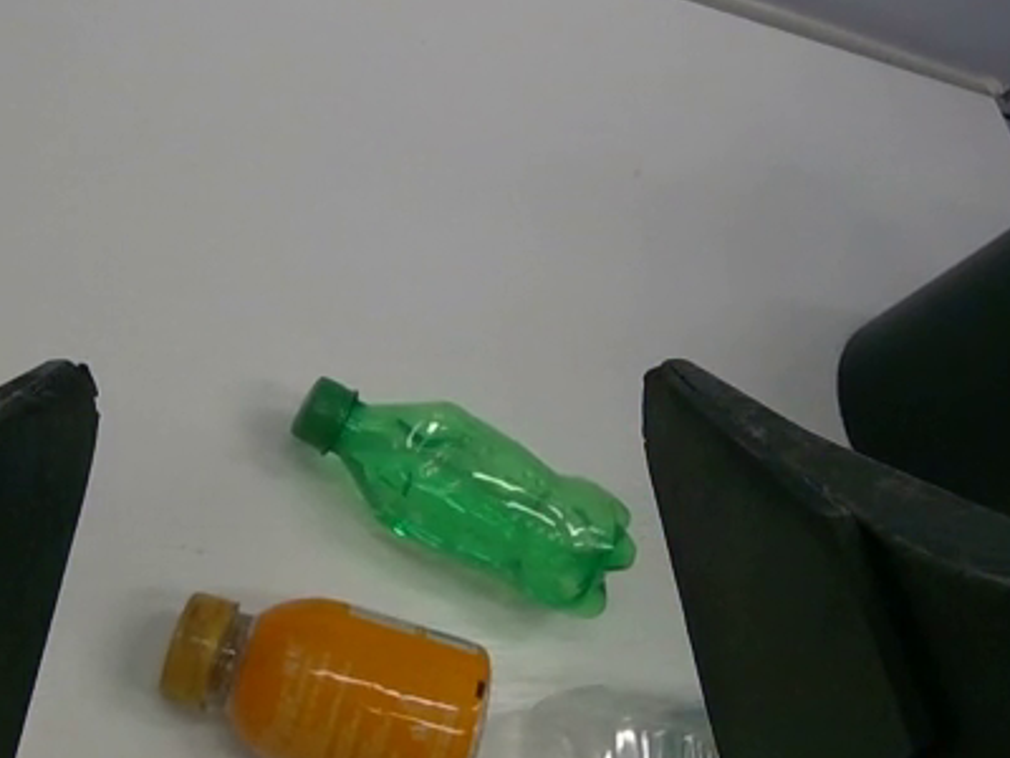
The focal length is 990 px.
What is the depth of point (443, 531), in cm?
43.1
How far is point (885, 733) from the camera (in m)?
0.079
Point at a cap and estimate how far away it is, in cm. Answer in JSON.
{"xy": [319, 420], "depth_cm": 43.0}
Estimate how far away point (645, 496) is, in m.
0.522
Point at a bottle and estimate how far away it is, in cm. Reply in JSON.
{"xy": [443, 481], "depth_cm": 42.8}
